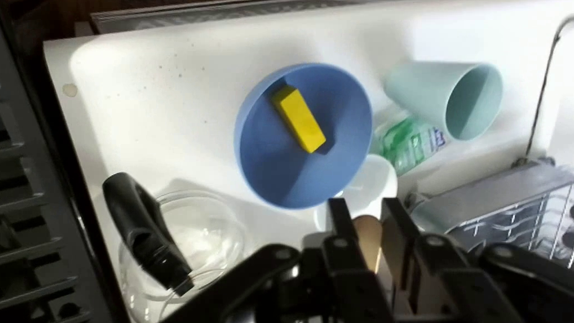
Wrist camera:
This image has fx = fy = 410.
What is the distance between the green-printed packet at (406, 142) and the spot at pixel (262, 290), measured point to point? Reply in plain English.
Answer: About 49.4 centimeters apart.
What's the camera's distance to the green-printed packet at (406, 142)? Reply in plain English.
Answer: Maybe 56.3 centimeters.
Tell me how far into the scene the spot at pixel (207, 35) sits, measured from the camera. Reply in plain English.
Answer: That's 43.5 centimeters.
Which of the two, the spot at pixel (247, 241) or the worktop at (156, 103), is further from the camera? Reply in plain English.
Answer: The spot at pixel (247, 241) is further.
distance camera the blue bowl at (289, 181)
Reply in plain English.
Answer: The blue bowl at (289, 181) sits about 50.4 centimeters away.
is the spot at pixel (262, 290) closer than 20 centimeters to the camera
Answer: yes
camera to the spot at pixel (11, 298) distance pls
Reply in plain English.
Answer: Maybe 40.7 centimeters.
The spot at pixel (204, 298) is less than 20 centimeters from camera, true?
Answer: yes
